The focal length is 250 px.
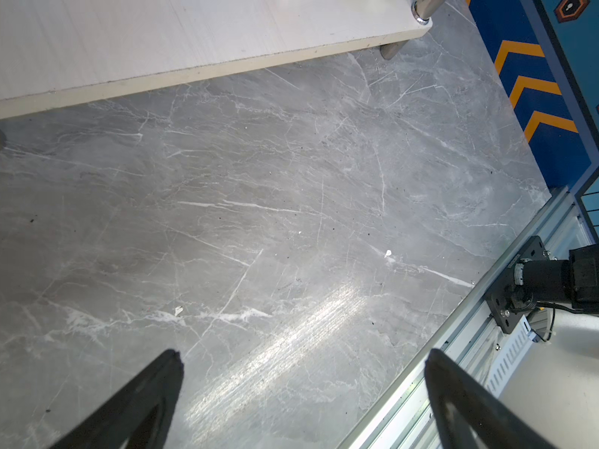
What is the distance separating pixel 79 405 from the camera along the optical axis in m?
0.19

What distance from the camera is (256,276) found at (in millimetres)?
256

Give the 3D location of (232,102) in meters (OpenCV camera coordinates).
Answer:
(-0.072, -0.124, 0.273)

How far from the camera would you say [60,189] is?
0.669ft

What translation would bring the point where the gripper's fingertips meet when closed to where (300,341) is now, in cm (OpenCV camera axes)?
(0.0, 6.4, 16.9)

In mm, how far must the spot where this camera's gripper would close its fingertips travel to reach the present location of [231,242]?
173

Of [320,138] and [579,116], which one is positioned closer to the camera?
[320,138]

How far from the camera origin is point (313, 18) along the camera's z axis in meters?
0.25

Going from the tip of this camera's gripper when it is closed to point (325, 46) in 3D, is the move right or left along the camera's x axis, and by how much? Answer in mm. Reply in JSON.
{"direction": "right", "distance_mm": 27}

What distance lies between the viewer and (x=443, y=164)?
0.40 meters

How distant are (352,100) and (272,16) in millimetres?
150

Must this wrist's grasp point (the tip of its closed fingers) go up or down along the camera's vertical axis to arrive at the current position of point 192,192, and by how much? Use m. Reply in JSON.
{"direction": "up", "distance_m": 0.078}

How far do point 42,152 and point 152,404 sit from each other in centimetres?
22.8

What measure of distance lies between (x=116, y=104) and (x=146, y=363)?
0.21 metres

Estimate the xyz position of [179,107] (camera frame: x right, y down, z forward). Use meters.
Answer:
(-0.119, -0.109, 0.249)

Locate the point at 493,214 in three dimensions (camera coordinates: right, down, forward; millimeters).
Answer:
(342, -16, 437)

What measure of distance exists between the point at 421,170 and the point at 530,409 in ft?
1.29

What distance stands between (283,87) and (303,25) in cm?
6.8

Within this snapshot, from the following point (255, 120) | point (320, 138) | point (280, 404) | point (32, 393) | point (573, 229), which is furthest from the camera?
point (573, 229)

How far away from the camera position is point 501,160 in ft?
1.55

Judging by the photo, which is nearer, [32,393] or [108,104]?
[32,393]

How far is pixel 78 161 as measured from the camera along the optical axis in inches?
8.30

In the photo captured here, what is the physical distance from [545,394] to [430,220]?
1.149ft

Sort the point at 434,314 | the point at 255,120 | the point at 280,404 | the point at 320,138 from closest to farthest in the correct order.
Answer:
the point at 280,404 → the point at 255,120 → the point at 320,138 → the point at 434,314

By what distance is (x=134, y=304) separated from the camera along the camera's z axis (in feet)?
0.70

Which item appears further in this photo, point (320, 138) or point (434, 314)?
point (434, 314)

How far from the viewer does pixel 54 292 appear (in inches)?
7.63
